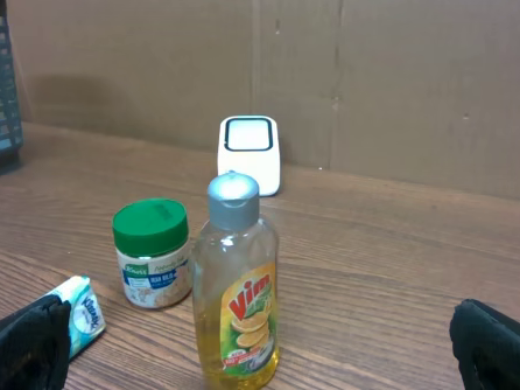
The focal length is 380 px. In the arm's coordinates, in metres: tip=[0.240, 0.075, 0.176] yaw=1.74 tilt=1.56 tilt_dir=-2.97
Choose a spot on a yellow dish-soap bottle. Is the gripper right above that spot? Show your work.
Yellow dish-soap bottle: pixel (237, 285)
Spot straight below the gripper: below the image
Offset right in the image ≈ -0.021 m
Offset up in the image ≈ 0.110 m
Image right, in the arm's axes = (cos(yaw), sin(yaw)) = (cos(1.74), sin(1.74)) = (-0.168, 0.986)
Image up, in the arm's axes = (-sin(yaw), cos(yaw)) = (-0.986, -0.168)
Move = offset right × image right + offset up × image up = -0.021 × (-0.168, 0.986) + 0.110 × (-0.986, -0.168) = (-0.105, -0.039) m
Target = tip + move = (0.240, 0.075) + (-0.105, -0.039) = (0.135, 0.036) m
Length of the move = √((-0.105)² + (-0.039)²) = 0.112 m
Lined up (within 0.02 m)? 0.112 ≥ 0.02, so no
